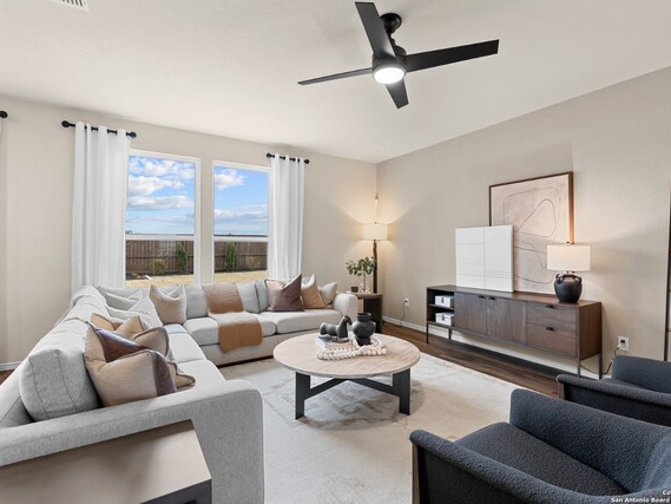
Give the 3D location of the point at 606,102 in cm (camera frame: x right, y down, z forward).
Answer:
(253, -140, 310)

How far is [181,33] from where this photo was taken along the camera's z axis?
2.33m

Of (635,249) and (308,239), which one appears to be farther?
(308,239)

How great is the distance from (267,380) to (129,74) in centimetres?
297

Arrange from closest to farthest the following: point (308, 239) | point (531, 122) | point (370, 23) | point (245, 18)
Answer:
point (370, 23)
point (245, 18)
point (531, 122)
point (308, 239)

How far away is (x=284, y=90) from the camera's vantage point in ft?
10.4

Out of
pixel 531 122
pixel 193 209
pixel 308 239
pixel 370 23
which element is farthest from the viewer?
pixel 308 239

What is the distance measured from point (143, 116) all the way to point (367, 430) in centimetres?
400

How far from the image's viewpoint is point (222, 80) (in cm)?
299

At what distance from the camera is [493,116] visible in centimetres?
379

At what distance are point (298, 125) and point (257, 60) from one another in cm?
144

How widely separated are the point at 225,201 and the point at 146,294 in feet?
5.84

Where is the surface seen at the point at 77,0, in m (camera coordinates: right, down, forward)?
(-1.55, -1.51, 1.99)

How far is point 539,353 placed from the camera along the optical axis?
352cm

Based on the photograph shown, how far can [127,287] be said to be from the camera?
160 inches

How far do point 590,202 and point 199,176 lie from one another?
447 cm

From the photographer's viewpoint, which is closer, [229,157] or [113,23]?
[113,23]

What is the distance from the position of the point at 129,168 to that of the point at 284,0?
9.90 ft

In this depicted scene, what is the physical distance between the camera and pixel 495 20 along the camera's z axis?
2189 millimetres

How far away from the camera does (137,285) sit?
13.6 feet

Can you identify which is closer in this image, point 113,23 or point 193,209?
point 113,23

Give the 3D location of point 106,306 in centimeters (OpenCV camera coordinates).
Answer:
(-194, 46, 282)

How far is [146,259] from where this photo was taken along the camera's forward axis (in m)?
4.21
